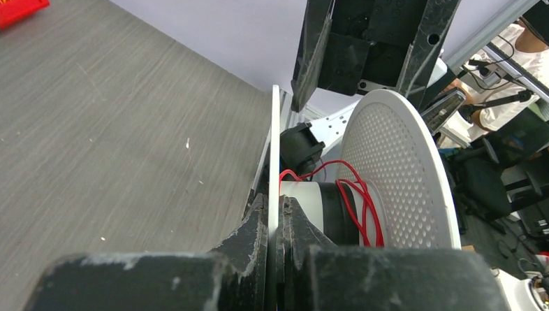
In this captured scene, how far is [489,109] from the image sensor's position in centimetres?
129.8

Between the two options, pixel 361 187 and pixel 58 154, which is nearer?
pixel 361 187

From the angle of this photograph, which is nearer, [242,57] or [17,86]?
[17,86]

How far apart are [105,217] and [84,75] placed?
0.948ft

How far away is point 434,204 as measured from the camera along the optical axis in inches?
4.47

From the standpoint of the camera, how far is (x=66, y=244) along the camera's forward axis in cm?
40.8

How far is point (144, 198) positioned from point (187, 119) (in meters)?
0.207

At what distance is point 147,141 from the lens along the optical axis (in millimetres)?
562

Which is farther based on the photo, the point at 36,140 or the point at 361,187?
the point at 36,140

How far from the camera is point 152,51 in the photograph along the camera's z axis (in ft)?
2.312

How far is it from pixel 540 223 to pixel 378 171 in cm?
425.7

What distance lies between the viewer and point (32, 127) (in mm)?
473

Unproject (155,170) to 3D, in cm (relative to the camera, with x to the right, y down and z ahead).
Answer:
(-20.9, 2.7, 53.6)

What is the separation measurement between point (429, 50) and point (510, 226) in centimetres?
399.2

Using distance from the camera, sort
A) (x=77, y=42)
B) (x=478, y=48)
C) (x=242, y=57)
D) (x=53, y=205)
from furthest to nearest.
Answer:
(x=242, y=57), (x=478, y=48), (x=77, y=42), (x=53, y=205)

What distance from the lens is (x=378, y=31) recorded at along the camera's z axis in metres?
0.247

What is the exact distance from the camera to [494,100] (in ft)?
4.124

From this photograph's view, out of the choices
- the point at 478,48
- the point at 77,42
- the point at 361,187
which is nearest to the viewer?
the point at 361,187

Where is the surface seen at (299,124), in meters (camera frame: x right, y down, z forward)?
(0.048, -0.058, 0.579)

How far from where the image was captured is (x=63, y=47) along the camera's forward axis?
0.585 metres

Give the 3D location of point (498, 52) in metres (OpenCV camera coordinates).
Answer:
(0.616, -0.282, 0.809)

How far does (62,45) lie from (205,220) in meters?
0.436

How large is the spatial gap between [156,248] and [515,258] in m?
3.603
